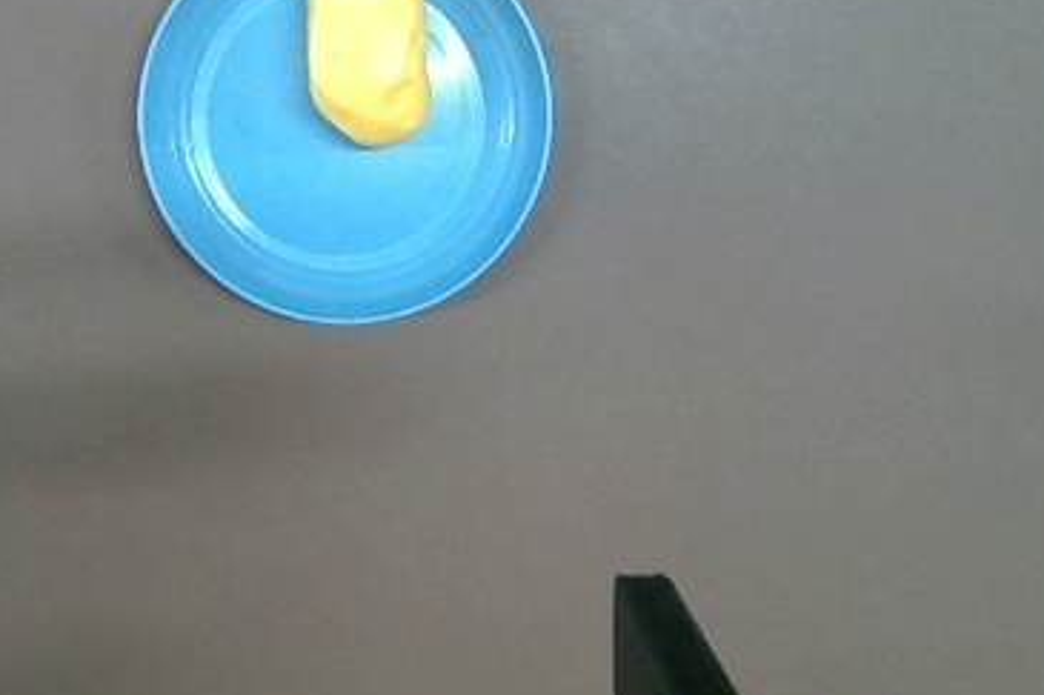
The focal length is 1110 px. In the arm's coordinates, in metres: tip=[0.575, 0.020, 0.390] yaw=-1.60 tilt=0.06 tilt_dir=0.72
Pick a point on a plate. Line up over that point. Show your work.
Plate: pixel (327, 230)
Going straight down, the gripper lands at: (364, 258)
Gap right in the image ≈ -0.018 m
Gap up in the image ≈ 0.014 m
Image right, in the arm's axes = (cos(yaw), sin(yaw)) = (cos(-1.60), sin(-1.60)) = (-0.029, -1.000)
Image up, in the arm's axes = (-sin(yaw), cos(yaw)) = (1.000, -0.029)
Move = gap right × image right + gap up × image up = -0.018 × (-0.029, -1.000) + 0.014 × (1.000, -0.029) = (0.015, 0.018) m
Goal = tip + move = (0.575, 0.020) + (0.015, 0.018) = (0.590, 0.038) m
Distance to move = √(0.015² + 0.018²) = 0.023 m
Lined up already (within 0.02 m)? 0.023 ≥ 0.02, so no
